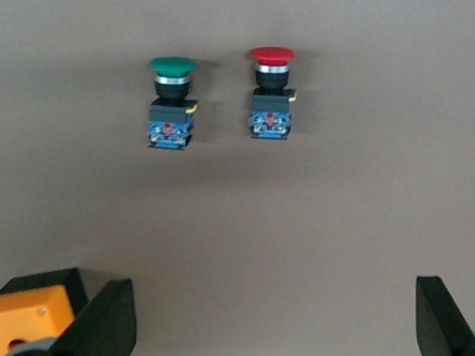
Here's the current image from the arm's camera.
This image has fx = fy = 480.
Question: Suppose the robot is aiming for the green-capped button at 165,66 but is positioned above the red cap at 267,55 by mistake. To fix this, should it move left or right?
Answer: Left.

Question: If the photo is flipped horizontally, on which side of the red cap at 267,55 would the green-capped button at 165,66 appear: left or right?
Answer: Right.

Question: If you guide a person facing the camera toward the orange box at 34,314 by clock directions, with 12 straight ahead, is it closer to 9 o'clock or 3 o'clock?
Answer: 3 o'clock.

